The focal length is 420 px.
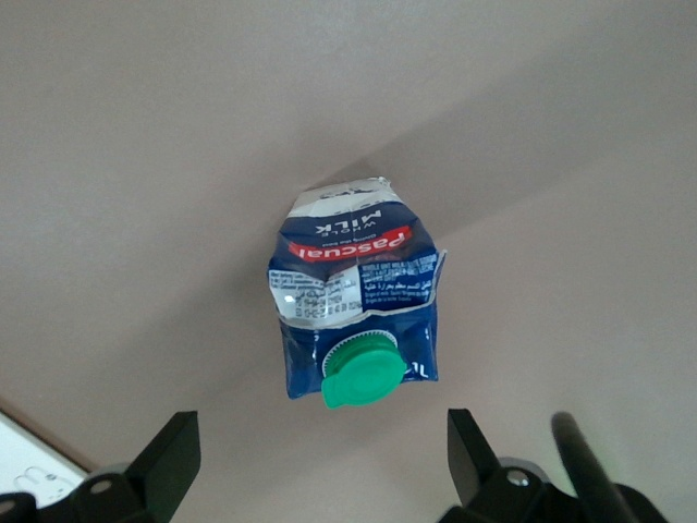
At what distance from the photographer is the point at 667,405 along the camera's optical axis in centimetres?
44.3

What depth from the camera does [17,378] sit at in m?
0.41

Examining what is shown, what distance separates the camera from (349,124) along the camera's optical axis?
32.5cm

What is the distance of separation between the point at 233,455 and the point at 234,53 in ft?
1.29

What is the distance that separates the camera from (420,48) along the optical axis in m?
0.30

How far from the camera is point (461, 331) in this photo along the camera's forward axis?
0.40 meters

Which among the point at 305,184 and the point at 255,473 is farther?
the point at 255,473

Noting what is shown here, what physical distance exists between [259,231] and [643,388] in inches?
16.47

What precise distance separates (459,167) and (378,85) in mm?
90

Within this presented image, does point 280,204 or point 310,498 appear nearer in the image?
point 280,204

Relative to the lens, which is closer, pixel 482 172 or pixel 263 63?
pixel 263 63

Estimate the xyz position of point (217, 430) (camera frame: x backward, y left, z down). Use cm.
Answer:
(-44.1, 14.1, 17.7)

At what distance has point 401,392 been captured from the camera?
427 mm

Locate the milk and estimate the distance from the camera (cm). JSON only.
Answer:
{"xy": [355, 294], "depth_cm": 15.7}

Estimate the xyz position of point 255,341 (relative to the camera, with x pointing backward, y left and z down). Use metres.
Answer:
(-0.399, 0.091, 0.074)

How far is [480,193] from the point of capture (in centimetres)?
34.8

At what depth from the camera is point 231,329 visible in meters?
0.39

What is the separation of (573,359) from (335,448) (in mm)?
262
